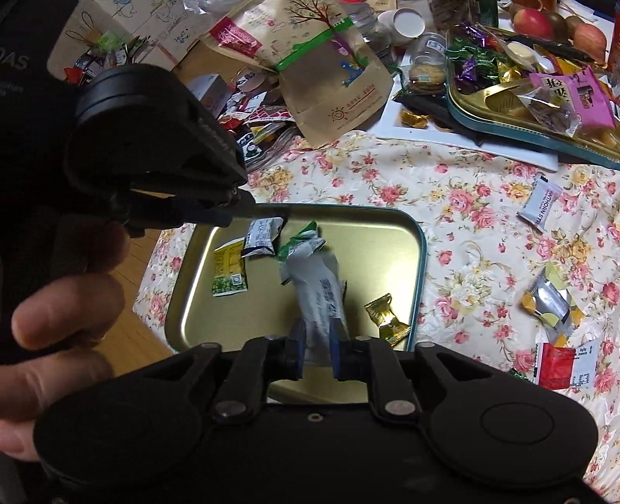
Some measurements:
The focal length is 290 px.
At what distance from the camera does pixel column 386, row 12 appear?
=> Roughly 30.0 cm from the viewpoint.
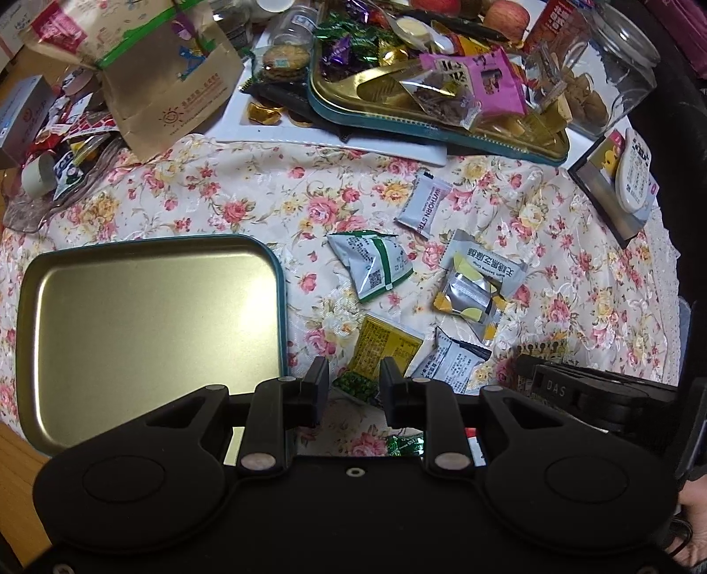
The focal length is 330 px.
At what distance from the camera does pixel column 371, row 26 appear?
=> Roughly 25.6 cm from the viewpoint.
